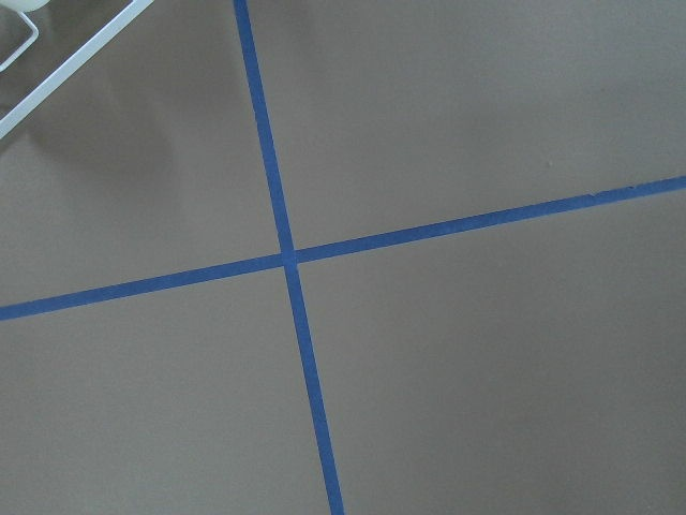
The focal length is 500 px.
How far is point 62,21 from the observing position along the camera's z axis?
1.184 feet

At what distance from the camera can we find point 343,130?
368 millimetres

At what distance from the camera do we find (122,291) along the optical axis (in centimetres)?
36.2

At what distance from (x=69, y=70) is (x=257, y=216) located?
17.3 centimetres

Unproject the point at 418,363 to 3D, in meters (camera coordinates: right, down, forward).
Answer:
(0.055, 0.076, 0.368)

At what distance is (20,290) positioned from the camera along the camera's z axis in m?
0.360

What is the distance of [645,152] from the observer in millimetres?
374

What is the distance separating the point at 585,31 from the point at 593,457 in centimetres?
31.9

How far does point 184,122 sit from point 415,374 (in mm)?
250

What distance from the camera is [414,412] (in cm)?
36.7

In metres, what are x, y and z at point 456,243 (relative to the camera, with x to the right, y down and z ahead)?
(0.083, -0.013, 0.369)

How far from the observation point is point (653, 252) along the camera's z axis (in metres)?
0.373

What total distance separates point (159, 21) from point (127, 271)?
7.26 inches

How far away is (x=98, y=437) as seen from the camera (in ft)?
1.182

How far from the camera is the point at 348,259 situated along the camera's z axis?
0.367 m

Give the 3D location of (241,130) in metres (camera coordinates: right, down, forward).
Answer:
(-0.075, -0.095, 0.366)

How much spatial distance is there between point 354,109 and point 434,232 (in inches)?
4.25

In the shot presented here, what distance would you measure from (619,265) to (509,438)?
0.500ft
